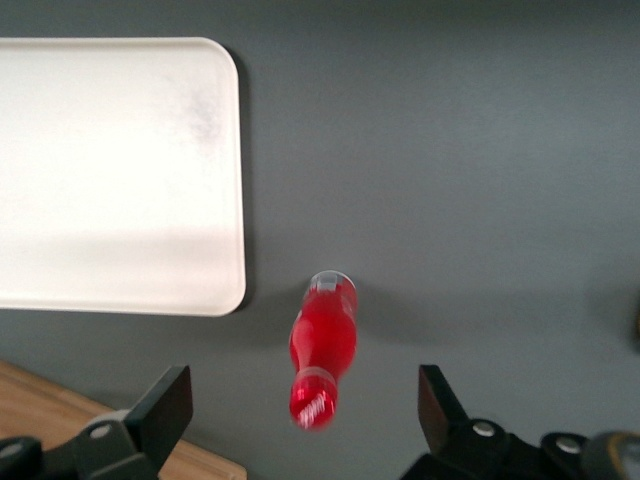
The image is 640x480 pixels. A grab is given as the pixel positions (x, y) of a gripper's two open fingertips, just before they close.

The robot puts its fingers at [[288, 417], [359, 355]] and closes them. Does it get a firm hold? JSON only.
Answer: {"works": true}

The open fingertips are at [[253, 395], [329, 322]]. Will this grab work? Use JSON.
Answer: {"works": false, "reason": "slips"}

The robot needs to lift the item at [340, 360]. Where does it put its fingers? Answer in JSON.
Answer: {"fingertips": [[277, 366], [354, 375]]}

